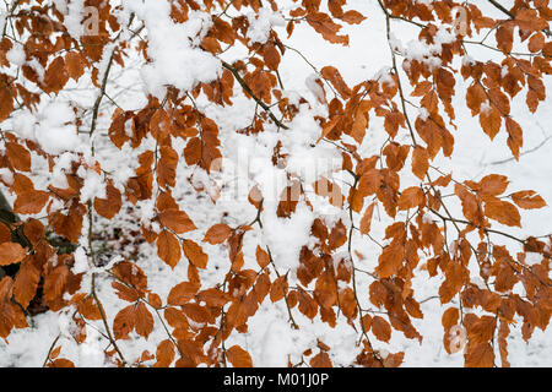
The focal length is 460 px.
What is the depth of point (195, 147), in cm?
78.4
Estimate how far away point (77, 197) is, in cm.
71.8
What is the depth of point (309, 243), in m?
0.77
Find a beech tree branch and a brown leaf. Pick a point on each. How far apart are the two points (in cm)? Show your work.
Beech tree branch: at (253, 94), depth ≈ 87.2 cm
Brown leaf: at (26, 283), depth ≈ 69.6 cm
Offset across the image ≈ 47.0 cm
Depth offset = 87.2 − 69.6 = 17.6 cm
Total distance = √(offset across the image² + depth offset²) = √(47.0² + 17.6²) = 50.2 cm
